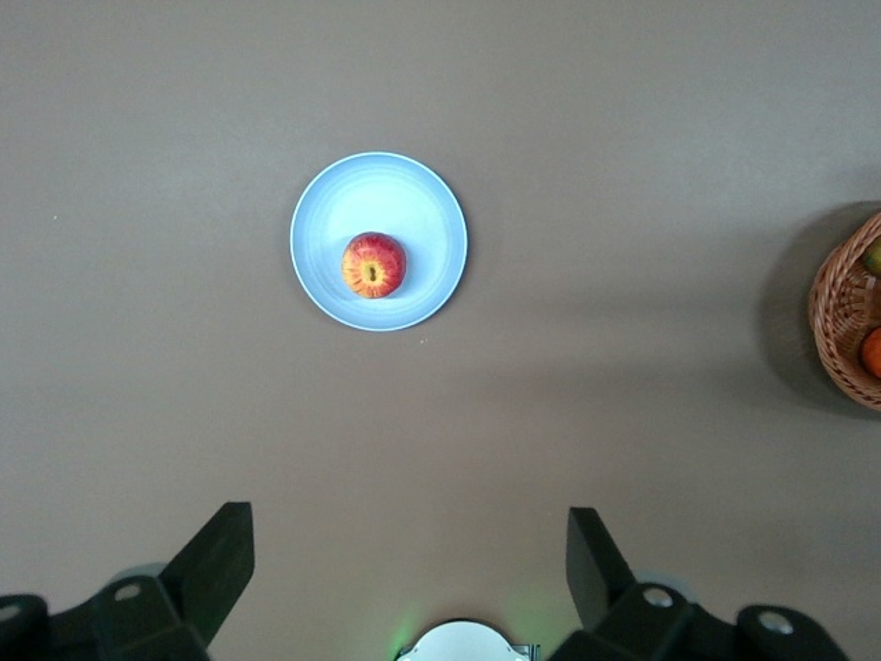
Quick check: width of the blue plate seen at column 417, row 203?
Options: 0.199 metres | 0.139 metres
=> 0.199 metres
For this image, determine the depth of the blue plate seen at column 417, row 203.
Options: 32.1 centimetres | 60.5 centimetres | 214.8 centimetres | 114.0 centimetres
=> 60.5 centimetres
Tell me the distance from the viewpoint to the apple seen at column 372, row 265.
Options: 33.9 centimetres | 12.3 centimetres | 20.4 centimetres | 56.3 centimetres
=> 56.3 centimetres
